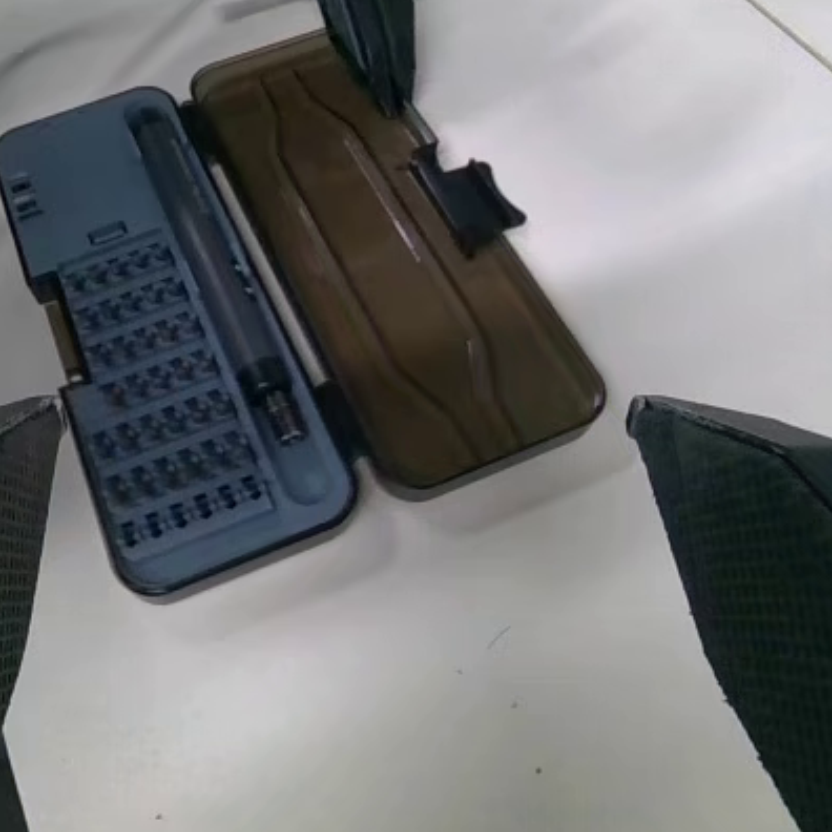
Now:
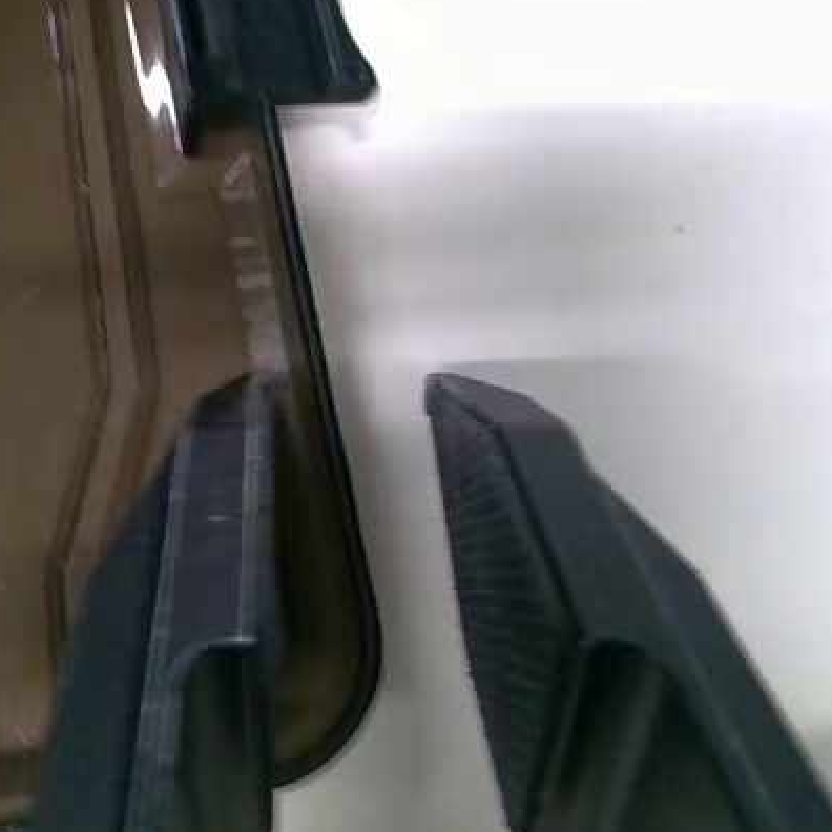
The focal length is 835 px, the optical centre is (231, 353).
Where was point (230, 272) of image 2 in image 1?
[493, 287]
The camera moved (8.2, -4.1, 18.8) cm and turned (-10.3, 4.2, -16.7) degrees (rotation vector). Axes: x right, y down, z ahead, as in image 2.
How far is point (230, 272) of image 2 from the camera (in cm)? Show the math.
Match in image 1: (493, 287)
Lens distortion: small
Without the rotation = (493, 287) rotated by (10.3, -4.2, 16.7) degrees = (462, 208)
Parallax in x = 462 − 230 = 232 px
Pixels from centre = 462 − 231 = 231 px
Depth = (focal length × move right − pixels from centre × move ahead) / parallax = (835 × 8.2 − 231 × 18.8) / 232 = (6847 − 4342.8) / 232 = 2504.2 / 232 = 10.8 cm
